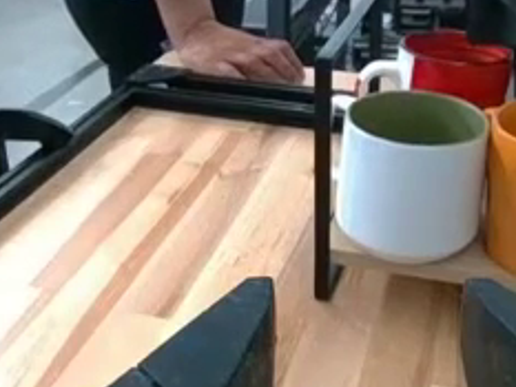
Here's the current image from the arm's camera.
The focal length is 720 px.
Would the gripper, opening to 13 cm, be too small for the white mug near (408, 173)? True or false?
false
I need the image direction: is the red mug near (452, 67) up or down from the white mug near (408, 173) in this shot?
up
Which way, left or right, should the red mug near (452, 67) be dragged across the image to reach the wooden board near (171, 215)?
left
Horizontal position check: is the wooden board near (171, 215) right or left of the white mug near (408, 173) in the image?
left
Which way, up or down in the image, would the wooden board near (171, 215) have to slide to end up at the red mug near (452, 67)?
up
